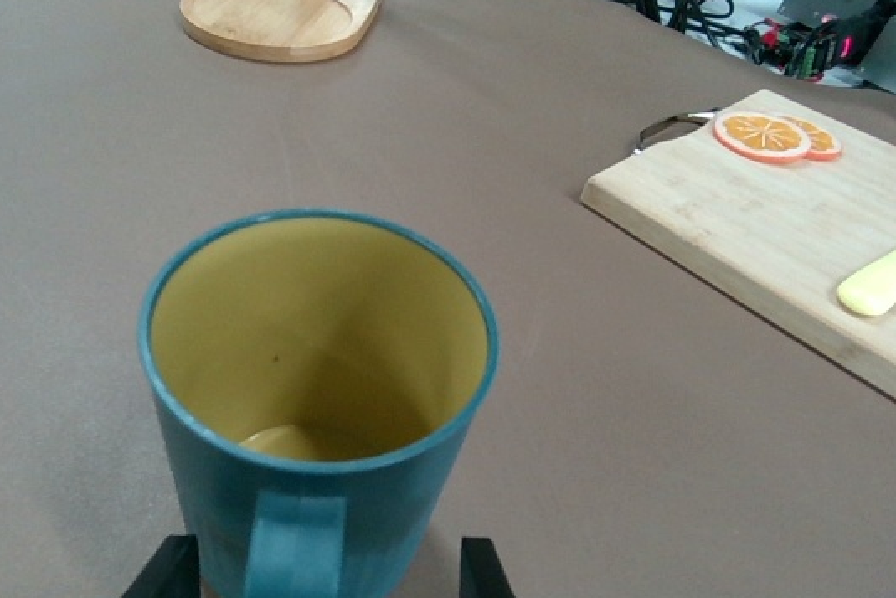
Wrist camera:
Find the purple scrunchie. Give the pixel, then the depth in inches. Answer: not in this picture
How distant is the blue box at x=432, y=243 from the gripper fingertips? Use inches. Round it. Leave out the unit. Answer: not visible
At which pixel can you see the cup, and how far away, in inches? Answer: x=315, y=355, 9 inches
